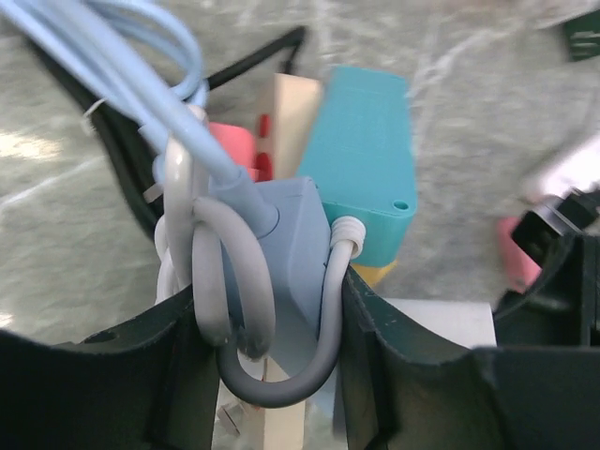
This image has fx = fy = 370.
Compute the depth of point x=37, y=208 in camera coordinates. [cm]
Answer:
20.0
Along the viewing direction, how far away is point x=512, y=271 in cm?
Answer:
41.8
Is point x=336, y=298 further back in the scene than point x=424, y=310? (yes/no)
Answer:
no
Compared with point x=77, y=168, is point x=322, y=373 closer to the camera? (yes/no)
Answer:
yes
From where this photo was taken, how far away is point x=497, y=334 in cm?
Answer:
17.3
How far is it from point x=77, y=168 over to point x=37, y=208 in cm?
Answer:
3.0
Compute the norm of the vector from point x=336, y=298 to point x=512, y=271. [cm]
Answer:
38.1
